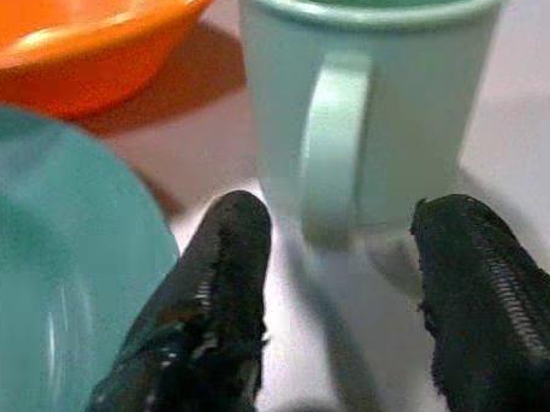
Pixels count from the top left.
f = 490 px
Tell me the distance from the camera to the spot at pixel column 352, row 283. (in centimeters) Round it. 15 cm
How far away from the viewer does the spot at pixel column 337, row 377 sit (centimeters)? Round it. 14 cm
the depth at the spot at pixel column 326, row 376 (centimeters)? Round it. 14 cm
